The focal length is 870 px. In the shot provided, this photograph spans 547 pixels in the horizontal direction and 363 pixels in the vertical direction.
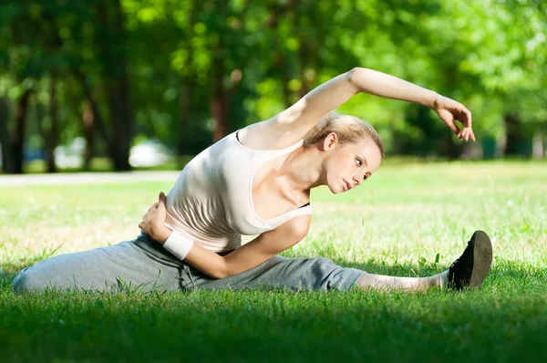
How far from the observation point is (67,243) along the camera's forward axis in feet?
26.6

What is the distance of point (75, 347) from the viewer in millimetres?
3277

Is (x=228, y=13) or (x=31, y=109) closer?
(x=228, y=13)

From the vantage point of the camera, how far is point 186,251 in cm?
511

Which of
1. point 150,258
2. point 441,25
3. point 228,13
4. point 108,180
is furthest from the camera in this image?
point 441,25

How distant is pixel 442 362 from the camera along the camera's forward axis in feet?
9.78

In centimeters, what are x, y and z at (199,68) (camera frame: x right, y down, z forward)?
(-290, -439, 3400)

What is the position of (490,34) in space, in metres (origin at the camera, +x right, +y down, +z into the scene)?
(8.68, -5.88, 34.78)

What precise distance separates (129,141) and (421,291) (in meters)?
25.6

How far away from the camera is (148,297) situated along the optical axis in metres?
4.73

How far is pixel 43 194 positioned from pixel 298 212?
11.7 metres

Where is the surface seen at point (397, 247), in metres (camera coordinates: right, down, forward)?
(1.04, 0.55, 7.27)

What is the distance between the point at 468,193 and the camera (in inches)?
543

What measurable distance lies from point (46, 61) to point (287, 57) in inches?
361

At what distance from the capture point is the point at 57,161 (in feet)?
246

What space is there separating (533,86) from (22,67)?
80.3 ft

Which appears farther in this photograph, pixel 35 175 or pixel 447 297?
pixel 35 175

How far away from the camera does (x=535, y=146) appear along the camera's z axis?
227 feet

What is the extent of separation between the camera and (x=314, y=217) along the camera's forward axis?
34.1ft

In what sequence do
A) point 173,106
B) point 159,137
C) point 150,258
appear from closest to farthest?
1. point 150,258
2. point 173,106
3. point 159,137

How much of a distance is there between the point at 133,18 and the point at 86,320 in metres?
32.6

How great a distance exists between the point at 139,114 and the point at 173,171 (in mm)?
22358

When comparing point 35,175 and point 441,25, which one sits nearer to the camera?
point 35,175
